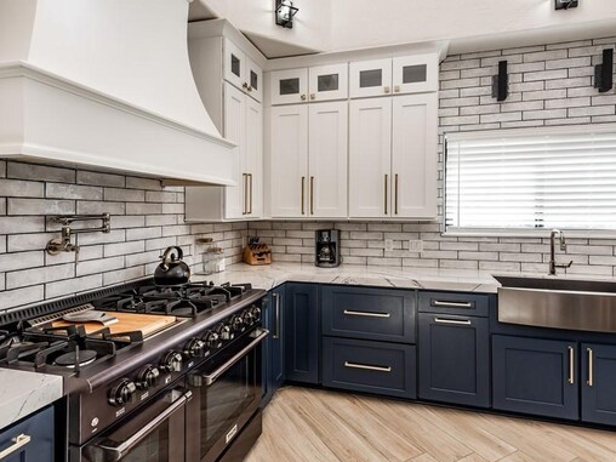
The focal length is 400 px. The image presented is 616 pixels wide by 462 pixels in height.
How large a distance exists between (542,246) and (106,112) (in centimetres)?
303

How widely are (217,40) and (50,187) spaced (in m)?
1.48

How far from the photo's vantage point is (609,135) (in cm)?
285

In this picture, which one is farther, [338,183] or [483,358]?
[338,183]

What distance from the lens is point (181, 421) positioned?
60.6 inches

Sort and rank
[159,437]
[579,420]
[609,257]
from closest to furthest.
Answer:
[159,437] < [579,420] < [609,257]

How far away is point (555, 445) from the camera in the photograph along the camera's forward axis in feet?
7.48

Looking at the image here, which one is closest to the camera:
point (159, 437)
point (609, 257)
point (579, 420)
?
point (159, 437)

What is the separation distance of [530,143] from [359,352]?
208 cm

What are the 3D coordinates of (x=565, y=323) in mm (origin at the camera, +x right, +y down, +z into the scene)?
(1557, 554, 2354)

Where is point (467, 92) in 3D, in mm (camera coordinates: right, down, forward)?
(1300, -1127, 3147)

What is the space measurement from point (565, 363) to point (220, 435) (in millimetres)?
2066

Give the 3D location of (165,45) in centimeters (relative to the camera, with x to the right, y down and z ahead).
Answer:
(-69, -91, 193)

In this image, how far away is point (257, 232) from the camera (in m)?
3.72

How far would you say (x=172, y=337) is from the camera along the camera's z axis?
149 centimetres

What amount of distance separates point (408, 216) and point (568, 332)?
127 centimetres

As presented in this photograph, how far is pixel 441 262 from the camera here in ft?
10.6

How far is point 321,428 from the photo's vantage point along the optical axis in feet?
8.21

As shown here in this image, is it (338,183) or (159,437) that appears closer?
(159,437)

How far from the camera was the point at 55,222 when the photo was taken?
182 centimetres

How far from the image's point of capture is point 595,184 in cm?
290

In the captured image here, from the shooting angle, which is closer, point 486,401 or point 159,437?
point 159,437

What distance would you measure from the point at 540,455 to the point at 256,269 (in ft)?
7.14
